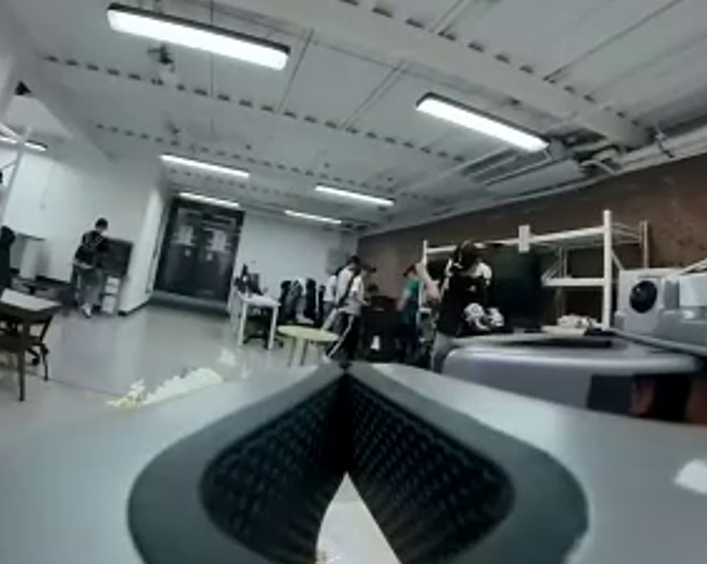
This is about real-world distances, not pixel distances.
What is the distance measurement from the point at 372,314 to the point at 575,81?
3.544 metres

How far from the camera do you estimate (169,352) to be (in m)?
4.570

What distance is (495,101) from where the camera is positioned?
300.7cm

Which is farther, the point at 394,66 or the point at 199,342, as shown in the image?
the point at 199,342

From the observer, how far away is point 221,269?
556.2cm

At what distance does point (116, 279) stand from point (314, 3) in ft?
16.325

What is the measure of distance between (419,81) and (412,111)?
23.30 inches

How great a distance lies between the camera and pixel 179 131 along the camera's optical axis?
4.679 metres

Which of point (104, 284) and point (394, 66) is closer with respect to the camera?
point (394, 66)

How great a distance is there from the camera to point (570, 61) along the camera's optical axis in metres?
2.227

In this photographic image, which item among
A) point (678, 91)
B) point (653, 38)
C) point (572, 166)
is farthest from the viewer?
point (572, 166)

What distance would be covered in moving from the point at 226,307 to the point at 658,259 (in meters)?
5.632

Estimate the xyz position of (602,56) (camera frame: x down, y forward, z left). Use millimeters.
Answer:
(-1513, 2091, -1827)

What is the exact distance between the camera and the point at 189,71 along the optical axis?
306.1 cm

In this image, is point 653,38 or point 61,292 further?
point 61,292

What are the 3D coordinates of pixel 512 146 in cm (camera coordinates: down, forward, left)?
(-142.3, 377.9, -177.0)

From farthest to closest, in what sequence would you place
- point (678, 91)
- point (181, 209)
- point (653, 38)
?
point (181, 209) > point (678, 91) > point (653, 38)

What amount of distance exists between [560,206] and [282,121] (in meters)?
3.434

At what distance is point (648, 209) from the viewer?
310.6 centimetres

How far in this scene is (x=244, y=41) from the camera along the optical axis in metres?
1.935

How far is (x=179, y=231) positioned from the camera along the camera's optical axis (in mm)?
5325

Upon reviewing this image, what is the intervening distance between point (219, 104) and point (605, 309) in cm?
424.3

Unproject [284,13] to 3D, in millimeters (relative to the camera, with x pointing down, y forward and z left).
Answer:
(-1568, 1842, 418)
